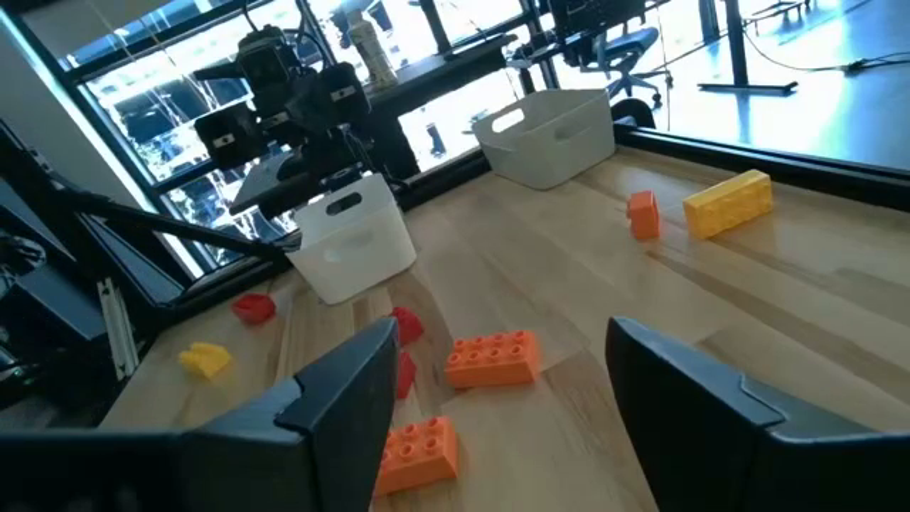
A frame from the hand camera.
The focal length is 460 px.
* **hand-frame displacement to the red block @ (408, 364):** left 55 mm, then down 159 mm, then forward 227 mm
* **lateral gap to the orange brick @ (643, 214):** right 148 mm
* **the orange block @ (418, 462) left/right from fingers:** left 37 mm
* **L/R of the yellow block @ (734, 201) w.r.t. gripper:** right
